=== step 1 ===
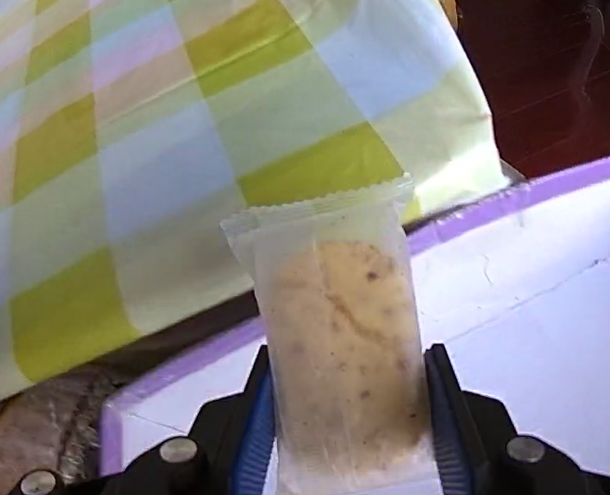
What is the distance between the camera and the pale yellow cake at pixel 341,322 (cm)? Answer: 11.1
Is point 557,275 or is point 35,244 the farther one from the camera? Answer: point 557,275
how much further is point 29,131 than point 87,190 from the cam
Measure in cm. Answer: 3.9
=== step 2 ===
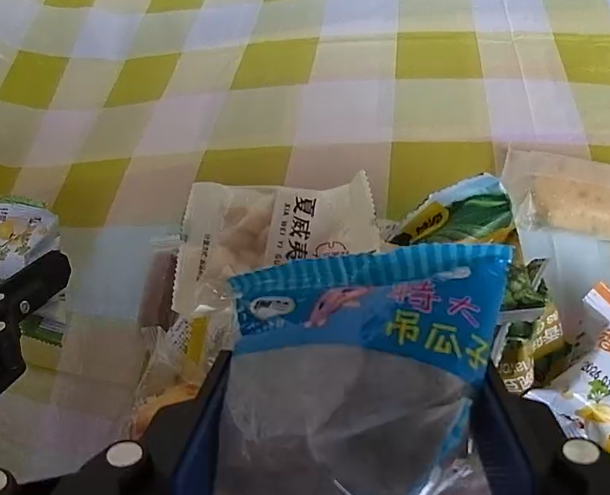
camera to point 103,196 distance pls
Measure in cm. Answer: 29.6
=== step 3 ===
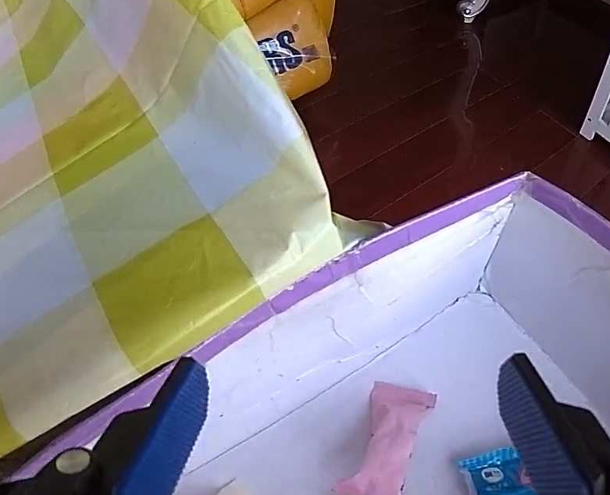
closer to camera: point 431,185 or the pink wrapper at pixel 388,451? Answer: pink wrapper at pixel 388,451
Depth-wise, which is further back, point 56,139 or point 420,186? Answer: point 420,186
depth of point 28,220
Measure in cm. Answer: 20.3
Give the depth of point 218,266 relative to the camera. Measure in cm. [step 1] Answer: 16.9
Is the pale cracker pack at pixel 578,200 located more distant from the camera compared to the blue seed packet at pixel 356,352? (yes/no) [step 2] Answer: Yes
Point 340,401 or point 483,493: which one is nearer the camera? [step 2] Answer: point 340,401
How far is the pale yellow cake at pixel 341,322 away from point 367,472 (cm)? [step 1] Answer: 3.6
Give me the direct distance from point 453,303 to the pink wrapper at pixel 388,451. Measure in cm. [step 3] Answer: 11.6
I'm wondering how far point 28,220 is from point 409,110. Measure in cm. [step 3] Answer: 104.4
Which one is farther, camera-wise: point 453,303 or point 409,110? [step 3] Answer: point 409,110
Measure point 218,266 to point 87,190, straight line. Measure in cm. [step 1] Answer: 8.2
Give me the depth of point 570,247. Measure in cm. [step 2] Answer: 20.6
